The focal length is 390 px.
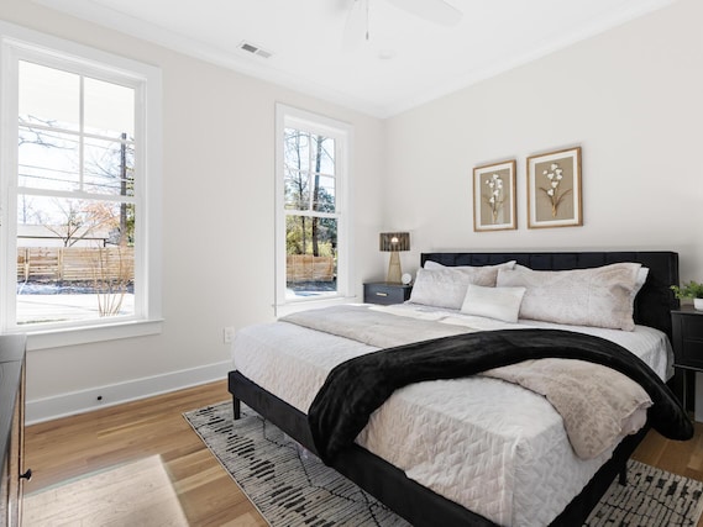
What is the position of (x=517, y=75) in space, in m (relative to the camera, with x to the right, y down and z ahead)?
(1.51, -1.71, 3.52)

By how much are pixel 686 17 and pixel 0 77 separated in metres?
4.50

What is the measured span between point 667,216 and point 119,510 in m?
3.67

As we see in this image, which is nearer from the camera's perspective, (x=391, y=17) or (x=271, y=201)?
(x=391, y=17)

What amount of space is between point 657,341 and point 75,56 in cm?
428

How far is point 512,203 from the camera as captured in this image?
139 inches

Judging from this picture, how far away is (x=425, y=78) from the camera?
3.90 meters

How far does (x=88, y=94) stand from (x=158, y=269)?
1387 mm

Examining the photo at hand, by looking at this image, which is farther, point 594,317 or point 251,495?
point 594,317

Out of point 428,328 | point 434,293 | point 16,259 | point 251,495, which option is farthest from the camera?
point 434,293

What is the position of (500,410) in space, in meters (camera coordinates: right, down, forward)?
(0.48, 0.47, 1.24)

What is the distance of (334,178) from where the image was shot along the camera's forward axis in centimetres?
449

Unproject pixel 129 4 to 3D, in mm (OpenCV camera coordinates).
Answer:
(-1567, -1830, 2757)

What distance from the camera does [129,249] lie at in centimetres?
310

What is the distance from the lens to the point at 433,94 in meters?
4.18

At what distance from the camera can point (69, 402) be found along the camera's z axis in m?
2.72

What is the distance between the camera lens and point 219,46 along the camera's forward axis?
3290mm

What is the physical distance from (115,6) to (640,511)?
4.26 metres

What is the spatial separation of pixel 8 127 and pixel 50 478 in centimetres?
216

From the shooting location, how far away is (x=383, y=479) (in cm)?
142

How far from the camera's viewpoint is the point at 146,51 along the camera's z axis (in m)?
3.06

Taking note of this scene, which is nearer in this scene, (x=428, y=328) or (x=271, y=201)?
(x=428, y=328)

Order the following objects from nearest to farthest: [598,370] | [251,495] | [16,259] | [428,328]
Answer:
[598,370], [251,495], [428,328], [16,259]
